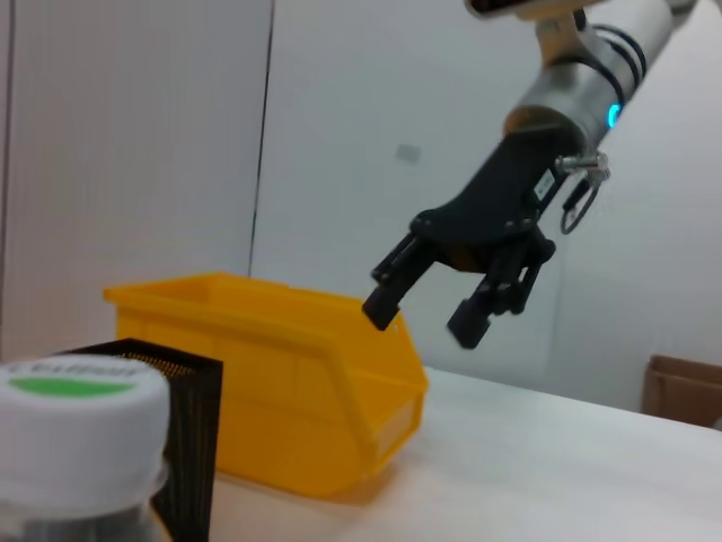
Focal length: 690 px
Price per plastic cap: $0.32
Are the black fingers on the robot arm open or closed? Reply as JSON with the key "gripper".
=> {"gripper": "open"}
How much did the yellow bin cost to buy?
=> I can't tell from a photo what the yellow bin cost.
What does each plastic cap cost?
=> $0.32 per cap
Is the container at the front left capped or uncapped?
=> It is capped, with a lid on top.
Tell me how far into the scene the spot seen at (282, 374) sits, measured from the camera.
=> 18.2 inches
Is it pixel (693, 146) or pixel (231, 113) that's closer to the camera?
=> pixel (231, 113)
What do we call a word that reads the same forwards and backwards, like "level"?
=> It is called a palindrome.
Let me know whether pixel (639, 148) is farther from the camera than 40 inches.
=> yes
